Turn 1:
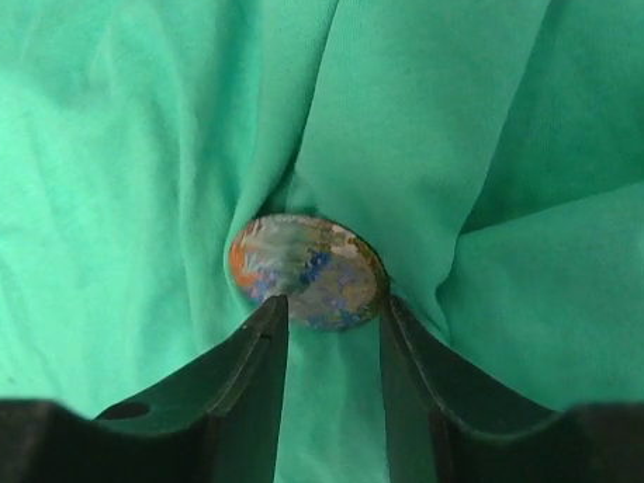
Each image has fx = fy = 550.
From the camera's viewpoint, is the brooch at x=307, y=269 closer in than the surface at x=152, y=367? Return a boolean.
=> True
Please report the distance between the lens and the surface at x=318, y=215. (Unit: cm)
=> The surface at x=318, y=215 has a depth from the camera of 13.3 cm.
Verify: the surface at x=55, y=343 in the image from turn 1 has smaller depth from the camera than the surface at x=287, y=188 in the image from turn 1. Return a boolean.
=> False
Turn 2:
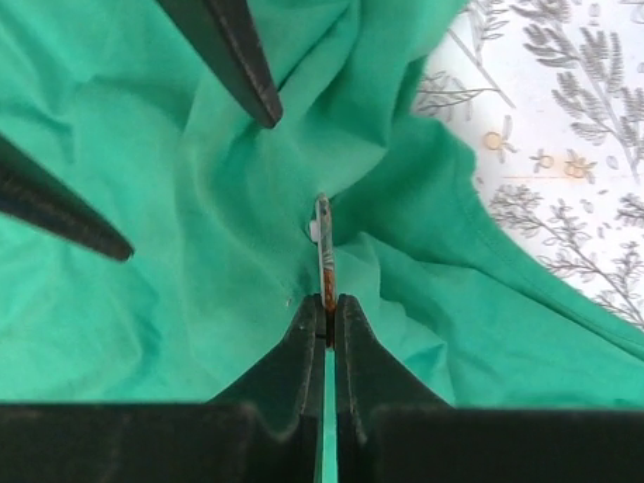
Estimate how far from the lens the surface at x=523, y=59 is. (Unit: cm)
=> From the lens, the surface at x=523, y=59 is about 25.6 cm away.
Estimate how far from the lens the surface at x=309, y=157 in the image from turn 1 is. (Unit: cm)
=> The depth at the surface at x=309, y=157 in the image from turn 1 is 12.7 cm.
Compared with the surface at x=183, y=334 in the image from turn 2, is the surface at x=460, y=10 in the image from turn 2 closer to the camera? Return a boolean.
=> True
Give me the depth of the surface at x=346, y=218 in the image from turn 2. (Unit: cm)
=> The surface at x=346, y=218 in the image from turn 2 is at a depth of 27.3 cm.
